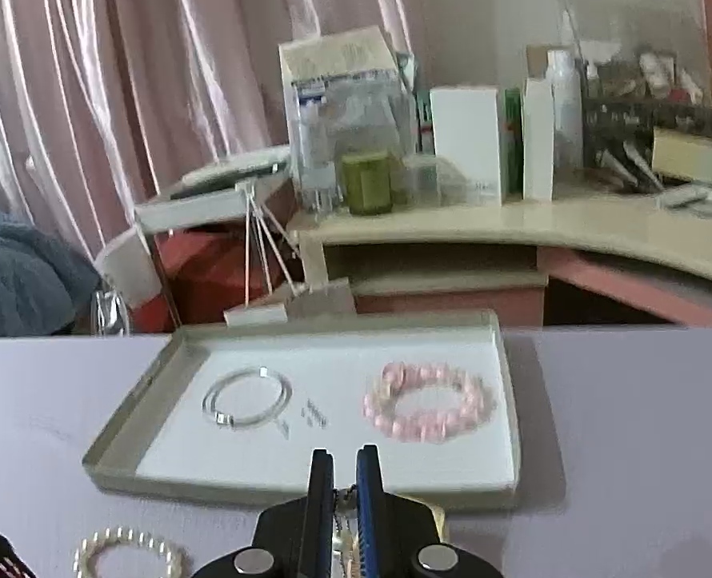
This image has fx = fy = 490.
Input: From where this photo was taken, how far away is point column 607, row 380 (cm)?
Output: 34.4 cm
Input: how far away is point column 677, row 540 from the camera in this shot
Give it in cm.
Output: 21.0 cm
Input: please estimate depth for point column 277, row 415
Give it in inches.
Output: 14.4 in
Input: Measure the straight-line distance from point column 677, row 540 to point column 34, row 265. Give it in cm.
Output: 131.8 cm
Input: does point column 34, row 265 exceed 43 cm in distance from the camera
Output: yes
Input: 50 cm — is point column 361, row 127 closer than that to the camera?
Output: no
